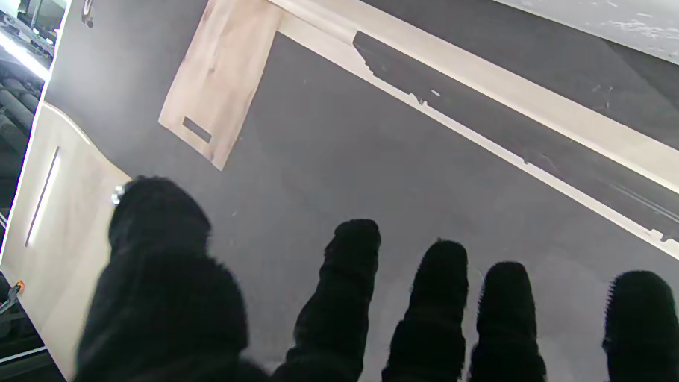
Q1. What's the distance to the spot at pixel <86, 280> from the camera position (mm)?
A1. about 793 mm

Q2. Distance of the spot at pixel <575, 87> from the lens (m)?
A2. about 0.447 m

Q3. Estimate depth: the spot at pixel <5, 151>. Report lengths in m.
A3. about 2.058 m

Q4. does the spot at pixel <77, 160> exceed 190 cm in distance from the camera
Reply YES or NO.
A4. NO

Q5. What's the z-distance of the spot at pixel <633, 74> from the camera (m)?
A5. about 0.415 m

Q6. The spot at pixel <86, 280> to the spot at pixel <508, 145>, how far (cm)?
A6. about 78.6 cm

